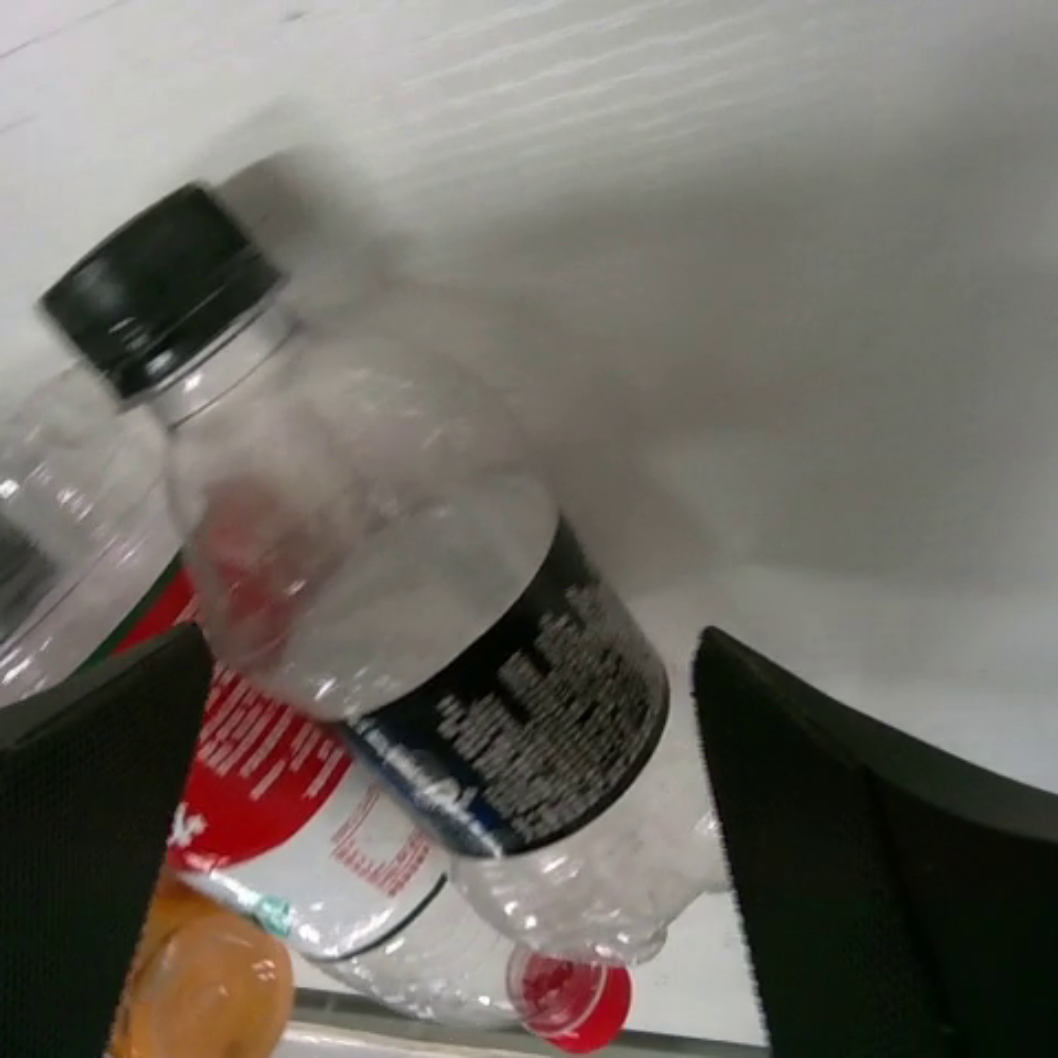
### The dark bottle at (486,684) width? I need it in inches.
That'd be about 2 in.

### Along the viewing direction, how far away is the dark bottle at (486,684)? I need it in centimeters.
13 cm.

